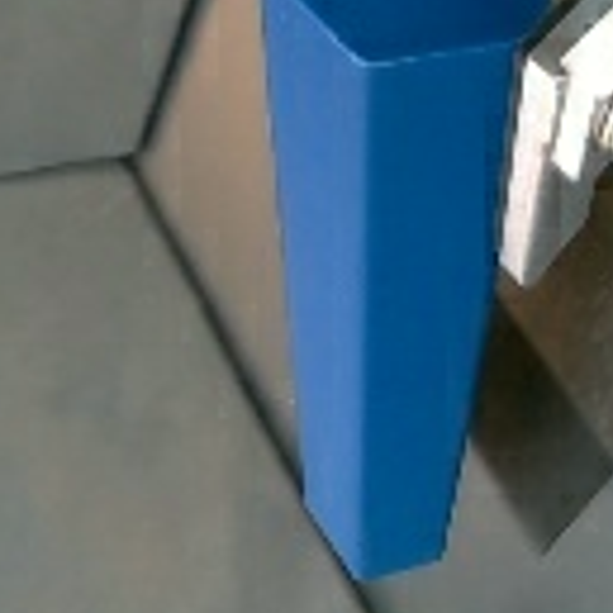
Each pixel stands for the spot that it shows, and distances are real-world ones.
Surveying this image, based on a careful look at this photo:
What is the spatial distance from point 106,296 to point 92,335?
0.063ft

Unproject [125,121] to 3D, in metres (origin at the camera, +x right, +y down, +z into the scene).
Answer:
(-0.110, -0.086, 0.468)

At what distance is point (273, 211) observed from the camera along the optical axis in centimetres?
40.6

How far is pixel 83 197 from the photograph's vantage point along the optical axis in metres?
0.487

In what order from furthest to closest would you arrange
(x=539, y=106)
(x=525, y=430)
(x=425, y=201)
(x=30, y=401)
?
(x=30, y=401), (x=525, y=430), (x=425, y=201), (x=539, y=106)

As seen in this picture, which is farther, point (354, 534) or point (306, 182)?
point (354, 534)

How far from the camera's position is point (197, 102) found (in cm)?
43.8

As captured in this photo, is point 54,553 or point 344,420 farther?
point 54,553

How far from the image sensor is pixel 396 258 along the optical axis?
0.443ft

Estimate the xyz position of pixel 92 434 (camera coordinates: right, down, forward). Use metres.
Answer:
(-0.119, 0.054, 0.436)

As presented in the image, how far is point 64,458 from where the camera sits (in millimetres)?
435

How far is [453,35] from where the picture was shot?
4.28 inches

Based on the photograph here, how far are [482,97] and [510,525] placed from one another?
0.242 meters

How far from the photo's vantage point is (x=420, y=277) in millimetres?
139

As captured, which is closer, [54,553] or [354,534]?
[354,534]

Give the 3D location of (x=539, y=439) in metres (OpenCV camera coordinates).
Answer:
(0.092, 0.040, 0.286)

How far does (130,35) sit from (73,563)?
223mm

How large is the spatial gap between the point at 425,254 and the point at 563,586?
219 mm

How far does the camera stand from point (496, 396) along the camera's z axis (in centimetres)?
29.4

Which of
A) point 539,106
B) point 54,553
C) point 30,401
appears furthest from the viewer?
point 30,401

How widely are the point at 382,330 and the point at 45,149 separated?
0.389 m

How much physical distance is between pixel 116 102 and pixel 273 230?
127 millimetres

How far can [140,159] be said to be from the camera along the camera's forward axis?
1.591 feet
